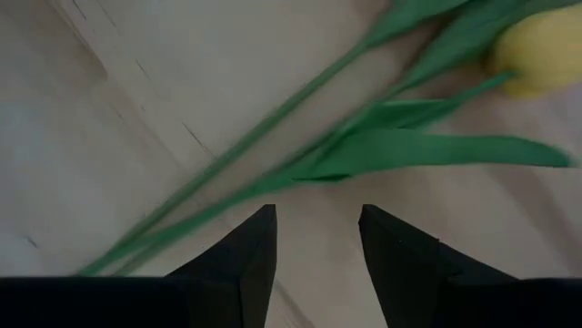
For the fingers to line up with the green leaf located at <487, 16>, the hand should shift 0.070 metres right.
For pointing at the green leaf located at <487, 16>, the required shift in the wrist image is up.
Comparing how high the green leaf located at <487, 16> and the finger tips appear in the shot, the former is higher.
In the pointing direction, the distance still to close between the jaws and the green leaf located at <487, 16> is 0.040 metres.
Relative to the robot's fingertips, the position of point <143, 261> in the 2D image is lower.
